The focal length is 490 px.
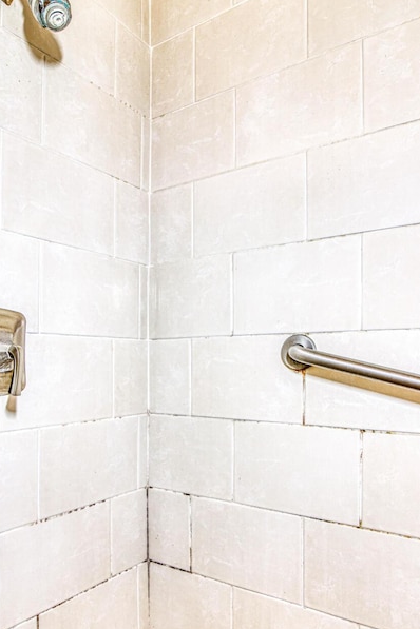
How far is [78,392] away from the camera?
1.00m

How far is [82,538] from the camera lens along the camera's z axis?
0.97 meters

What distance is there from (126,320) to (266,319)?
0.33 m

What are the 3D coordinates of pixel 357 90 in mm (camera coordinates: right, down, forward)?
(275, -413, 952)

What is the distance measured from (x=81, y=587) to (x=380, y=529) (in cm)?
61

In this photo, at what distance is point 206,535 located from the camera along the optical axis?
1.04 meters

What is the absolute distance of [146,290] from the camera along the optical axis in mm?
1185

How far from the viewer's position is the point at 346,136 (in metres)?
0.95

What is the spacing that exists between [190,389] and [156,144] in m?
0.60

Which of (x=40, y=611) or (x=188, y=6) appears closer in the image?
(x=40, y=611)

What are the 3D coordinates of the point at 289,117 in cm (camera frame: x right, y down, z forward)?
(16, -39, 103)

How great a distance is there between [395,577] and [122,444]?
62cm

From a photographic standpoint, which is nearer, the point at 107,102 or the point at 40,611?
the point at 40,611

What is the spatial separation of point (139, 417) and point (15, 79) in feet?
2.37

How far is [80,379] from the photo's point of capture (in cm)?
100

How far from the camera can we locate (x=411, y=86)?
2.94 feet

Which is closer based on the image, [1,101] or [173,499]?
[1,101]

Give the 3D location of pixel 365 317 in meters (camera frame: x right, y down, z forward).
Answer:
(0.29, 0.01, 0.90)

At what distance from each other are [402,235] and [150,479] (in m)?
0.77

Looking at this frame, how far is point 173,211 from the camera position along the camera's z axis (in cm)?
117

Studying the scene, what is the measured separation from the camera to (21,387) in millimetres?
762
